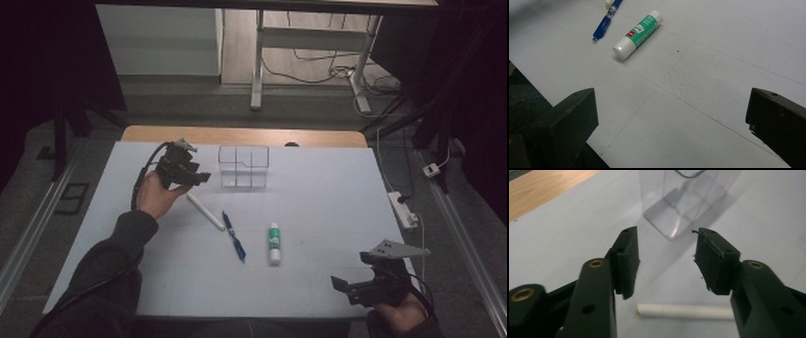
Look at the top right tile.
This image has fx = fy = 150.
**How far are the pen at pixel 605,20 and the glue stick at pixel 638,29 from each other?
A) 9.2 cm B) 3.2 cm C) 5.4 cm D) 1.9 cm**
A

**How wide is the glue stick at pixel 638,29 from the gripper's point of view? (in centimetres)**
2.4 cm

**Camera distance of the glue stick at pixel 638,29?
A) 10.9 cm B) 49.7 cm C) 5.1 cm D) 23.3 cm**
D

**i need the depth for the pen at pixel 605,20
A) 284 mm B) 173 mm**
A

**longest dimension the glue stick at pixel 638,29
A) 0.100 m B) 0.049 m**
A

